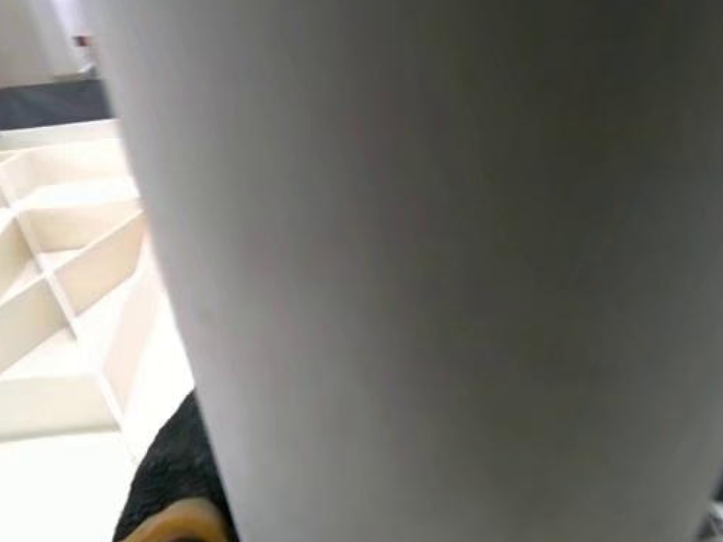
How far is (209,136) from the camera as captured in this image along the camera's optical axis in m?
0.047

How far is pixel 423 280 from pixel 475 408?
14mm

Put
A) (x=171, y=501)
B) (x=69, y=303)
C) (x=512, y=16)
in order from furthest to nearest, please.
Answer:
(x=69, y=303) > (x=171, y=501) > (x=512, y=16)

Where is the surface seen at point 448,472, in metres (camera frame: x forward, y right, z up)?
(0.058, 0.008, -0.020)

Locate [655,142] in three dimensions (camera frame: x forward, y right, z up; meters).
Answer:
(0.042, 0.021, 0.009)

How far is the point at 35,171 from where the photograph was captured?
1.453ft

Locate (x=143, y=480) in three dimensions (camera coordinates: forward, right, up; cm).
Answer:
(6.9, -2.5, -2.4)

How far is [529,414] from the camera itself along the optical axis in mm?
53

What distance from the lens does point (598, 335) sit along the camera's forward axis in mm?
49

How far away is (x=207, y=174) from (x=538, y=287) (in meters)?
0.029

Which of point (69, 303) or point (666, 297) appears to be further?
point (69, 303)

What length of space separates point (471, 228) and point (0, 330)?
0.316 meters

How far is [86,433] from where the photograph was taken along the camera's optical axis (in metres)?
0.258

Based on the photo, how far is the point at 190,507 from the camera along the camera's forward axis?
6.5 cm

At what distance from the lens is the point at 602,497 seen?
2.36 inches

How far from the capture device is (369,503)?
0.203 feet

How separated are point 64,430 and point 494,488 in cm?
25.0

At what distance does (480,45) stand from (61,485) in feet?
0.853

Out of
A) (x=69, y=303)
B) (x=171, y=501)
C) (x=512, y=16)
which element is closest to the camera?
(x=512, y=16)

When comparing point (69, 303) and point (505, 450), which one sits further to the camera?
point (69, 303)

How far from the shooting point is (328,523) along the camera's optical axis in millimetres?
65

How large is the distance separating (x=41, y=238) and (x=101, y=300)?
79 millimetres
